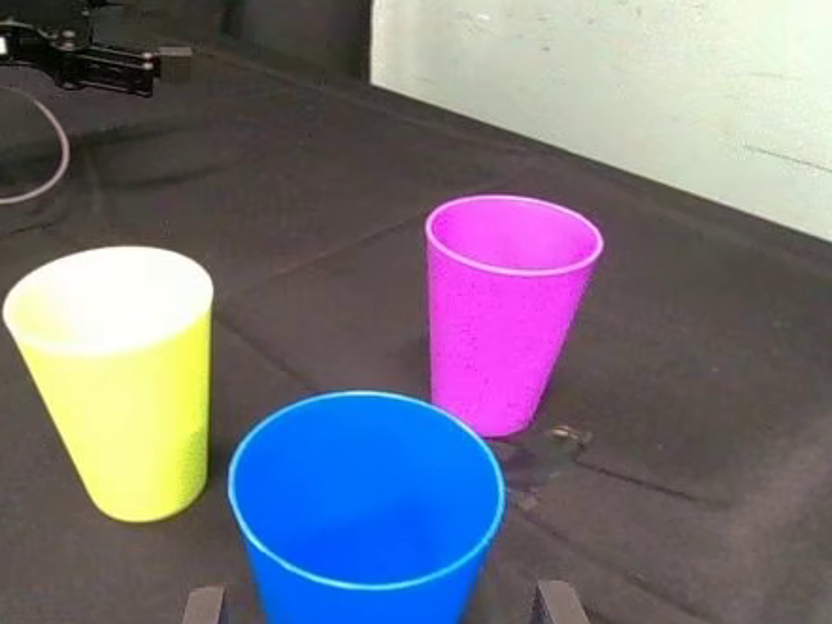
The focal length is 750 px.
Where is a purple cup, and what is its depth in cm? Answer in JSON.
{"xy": [497, 289], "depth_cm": 25.4}
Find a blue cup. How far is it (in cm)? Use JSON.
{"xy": [366, 496], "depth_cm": 21.7}
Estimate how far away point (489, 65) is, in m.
0.890
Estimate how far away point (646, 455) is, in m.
0.299
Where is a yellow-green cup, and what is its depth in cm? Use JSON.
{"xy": [106, 325], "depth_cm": 25.9}
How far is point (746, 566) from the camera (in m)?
0.256
